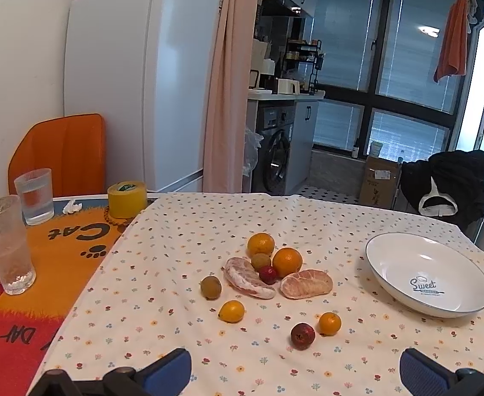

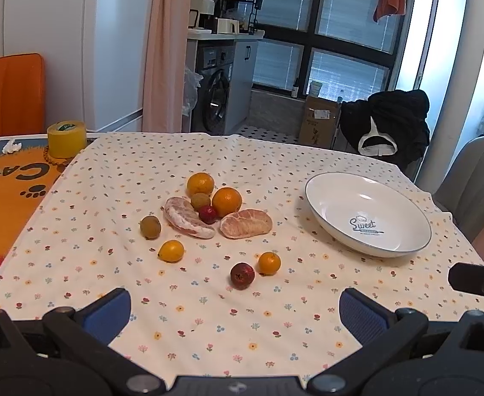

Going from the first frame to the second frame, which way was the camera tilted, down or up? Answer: down
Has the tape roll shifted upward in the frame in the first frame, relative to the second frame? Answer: no
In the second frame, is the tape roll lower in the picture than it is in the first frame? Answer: no
